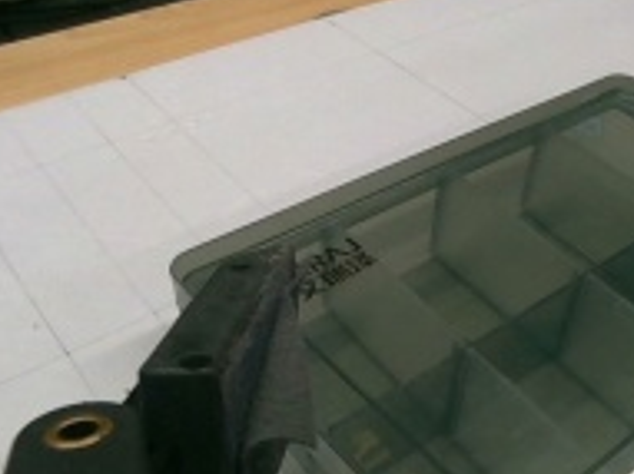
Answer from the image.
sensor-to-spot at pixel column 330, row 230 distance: 219 mm
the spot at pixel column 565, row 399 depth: 216 mm
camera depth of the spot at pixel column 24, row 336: 246 mm
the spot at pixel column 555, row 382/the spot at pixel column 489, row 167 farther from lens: the spot at pixel column 489, row 167
